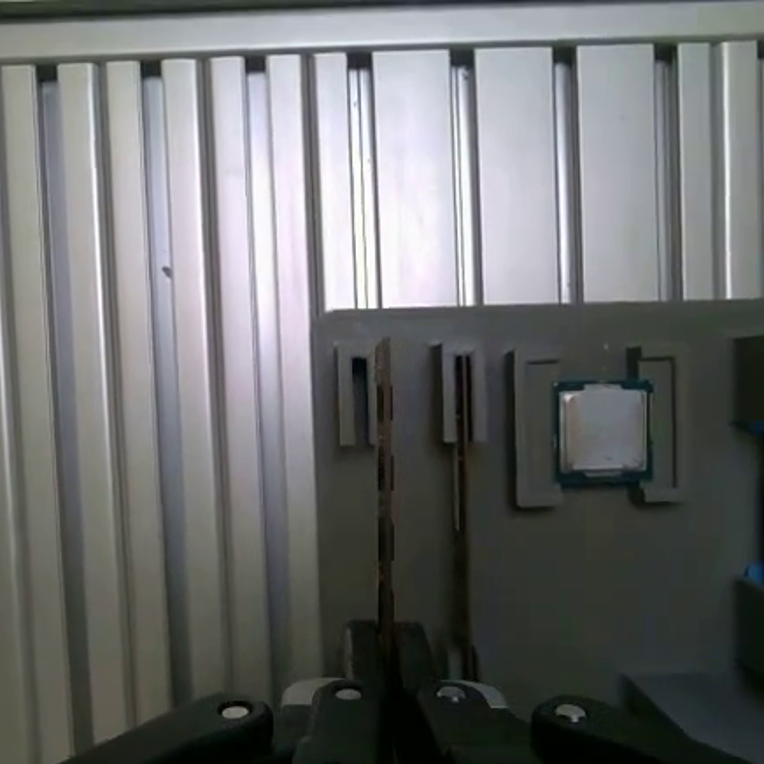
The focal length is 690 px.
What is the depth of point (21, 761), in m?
0.271
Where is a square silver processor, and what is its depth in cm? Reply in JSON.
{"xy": [603, 416], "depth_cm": 25.0}
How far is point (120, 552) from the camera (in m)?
0.269
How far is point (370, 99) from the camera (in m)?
0.265
